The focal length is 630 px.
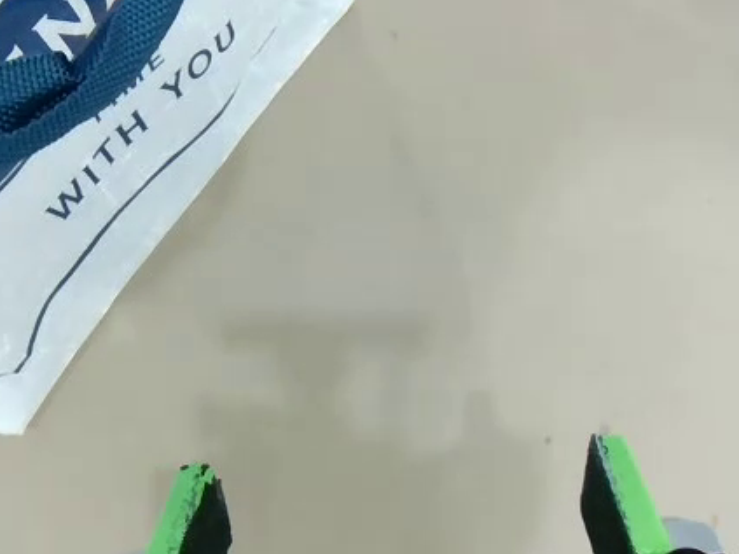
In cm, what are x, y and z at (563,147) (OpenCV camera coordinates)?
(8.7, -5.9, 27.3)

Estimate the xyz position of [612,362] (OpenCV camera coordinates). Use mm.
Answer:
(105, 36, 259)

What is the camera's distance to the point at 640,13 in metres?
0.303

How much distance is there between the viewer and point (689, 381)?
26.1 centimetres

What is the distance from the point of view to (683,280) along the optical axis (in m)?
0.268

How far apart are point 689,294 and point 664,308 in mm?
16

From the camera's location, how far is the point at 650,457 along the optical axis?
0.831 ft

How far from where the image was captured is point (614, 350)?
0.260m

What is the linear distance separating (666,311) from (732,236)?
59mm

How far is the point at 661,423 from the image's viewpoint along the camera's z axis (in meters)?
0.255

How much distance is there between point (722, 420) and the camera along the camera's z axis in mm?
257

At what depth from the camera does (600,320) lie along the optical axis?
0.262 meters

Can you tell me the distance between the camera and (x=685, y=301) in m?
0.266

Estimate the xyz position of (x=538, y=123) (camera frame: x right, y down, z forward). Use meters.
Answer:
(0.076, -0.070, 0.274)
